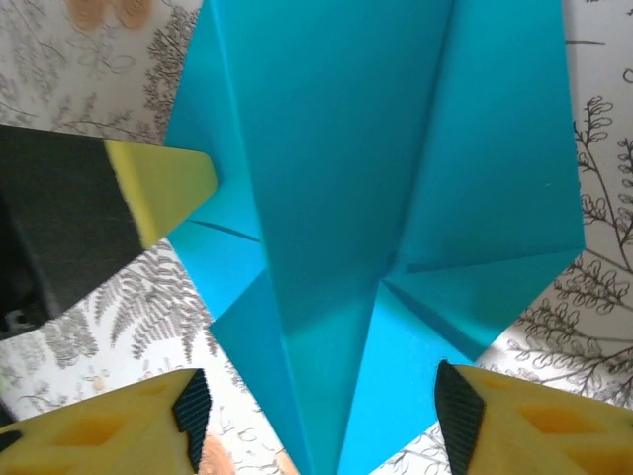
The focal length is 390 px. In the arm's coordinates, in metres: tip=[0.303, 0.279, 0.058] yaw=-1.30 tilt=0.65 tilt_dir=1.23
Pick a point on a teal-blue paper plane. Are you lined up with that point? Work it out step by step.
Teal-blue paper plane: pixel (392, 212)
Going straight down, the gripper lands at: (371, 347)
Error right in the image ≈ 0.006 m
Error up in the image ≈ 0.040 m
Image right, in the arm's axes = (cos(yaw), sin(yaw)) = (cos(-1.30), sin(-1.30)) = (0.267, -0.964)
Image up, in the arm's axes = (-sin(yaw), cos(yaw)) = (0.964, 0.267)
Move = error right × image right + error up × image up = 0.006 × (0.267, -0.964) + 0.040 × (0.964, 0.267) = (0.040, 0.005) m
Target = tip + move = (0.303, 0.279) + (0.040, 0.005) = (0.343, 0.284) m
Distance to move = √(0.040² + 0.005²) = 0.040 m
Lined up (within 0.02 m)? 0.040 ≥ 0.02, so no
